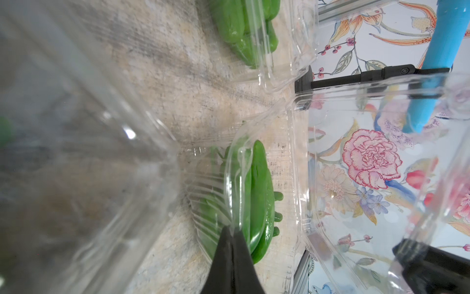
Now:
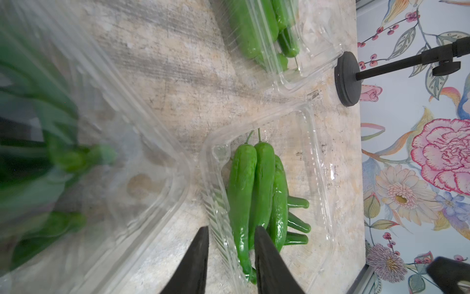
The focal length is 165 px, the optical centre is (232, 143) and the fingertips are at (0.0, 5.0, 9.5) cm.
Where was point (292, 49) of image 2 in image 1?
[271, 45]
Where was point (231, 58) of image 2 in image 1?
[205, 38]
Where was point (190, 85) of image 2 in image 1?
[151, 61]
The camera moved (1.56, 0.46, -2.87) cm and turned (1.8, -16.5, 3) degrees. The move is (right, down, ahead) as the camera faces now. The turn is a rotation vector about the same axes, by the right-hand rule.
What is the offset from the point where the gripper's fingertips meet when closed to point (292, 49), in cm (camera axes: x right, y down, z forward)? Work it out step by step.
In image 1: (271, 45)
Lens distortion: small
With the camera's turn undone = (271, 45) rotated by (-1.8, 16.5, -3) degrees = (319, 38)
Parallax in x = 319 - 292 = 27 px
Pixels from centre = 319 - 232 = 87 px
Depth = (focal length * move right - pixels from centre * move ahead) / parallax = (165 * 1.56 - 87 * (-2.87)) / 27 = (257.4 - (-249.69)) / 27 = 507.09 / 27 = 18.8 cm
Right of the camera ≈ 6.8 cm
Down from the camera ≈ -10.1 cm
From the fingertips = (right, down, depth) - fingertips = (6.8, -10.1, 18.8) - (0.0, 5.0, 9.5) = (6.8, -15.1, 9.3) cm
Between the fingers? no
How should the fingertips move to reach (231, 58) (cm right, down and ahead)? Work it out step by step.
In image 1: (205, 38)
Lens distortion: small
With the camera's turn undone = (205, 38) rotated by (-1.8, 16.5, -3) degrees = (248, 46)
Parallax in x = 248 - 231 = 17 px
Pixels from centre = 248 - 232 = 16 px
Depth = (focal length * move right - pixels from centre * move ahead) / parallax = (165 * 1.56 - 16 * (-2.87)) / 17 = (257.4 - (-45.92)) / 17 = 303.32 / 17 = 17.8 cm
Right of the camera ≈ -0.2 cm
Down from the camera ≈ -8.6 cm
From the fingertips = (right, down, depth) - fingertips = (-0.2, -8.6, 17.8) - (0.0, 5.0, 9.5) = (-0.2, -13.6, 8.3) cm
Between the fingers? no
